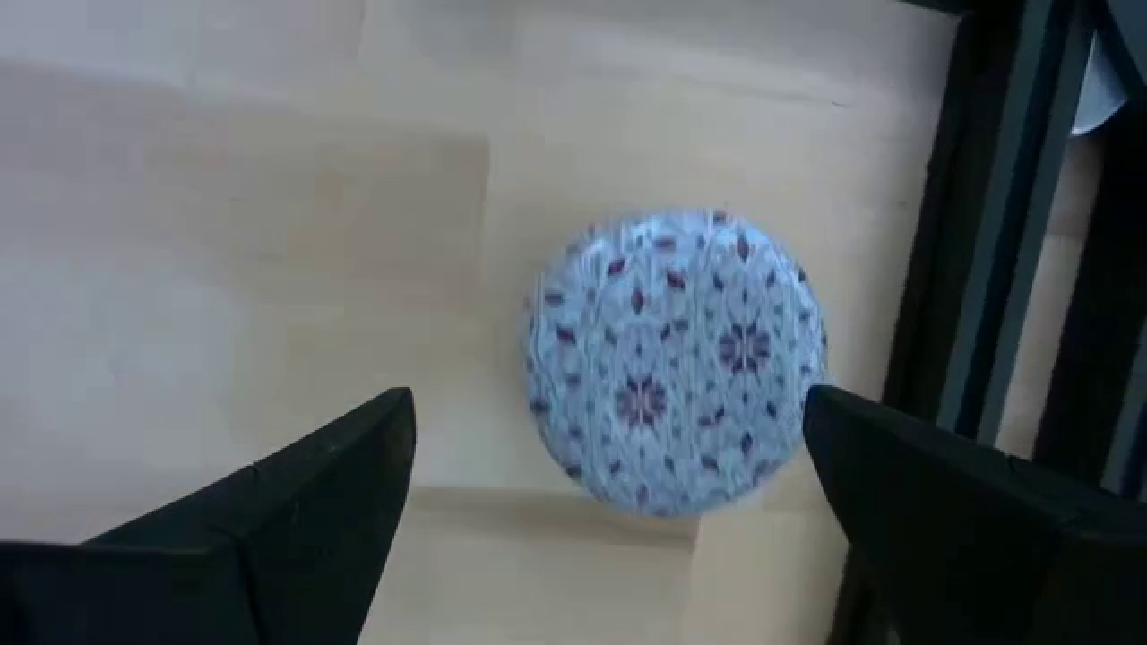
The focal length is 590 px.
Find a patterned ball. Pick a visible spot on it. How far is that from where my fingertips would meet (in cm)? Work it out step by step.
Where the fingertips would meet: at (627, 421), depth ≈ 10.9 cm
Patterned ball: at (674, 343), depth ≈ 11.6 cm
Ahead = object depth − fingertip depth = 11.6 − 10.9 = 0.7 cm
Right of the fingertips ≈ 1.0 cm
Down from the fingertips ≈ -1.4 cm
Distance = √(ahead² + right² + down²) = √(0.7² + 1.0² + (-1.4)²) = 1.9 cm
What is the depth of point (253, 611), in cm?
5.9
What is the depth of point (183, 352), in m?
0.137
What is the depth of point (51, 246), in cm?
13.0
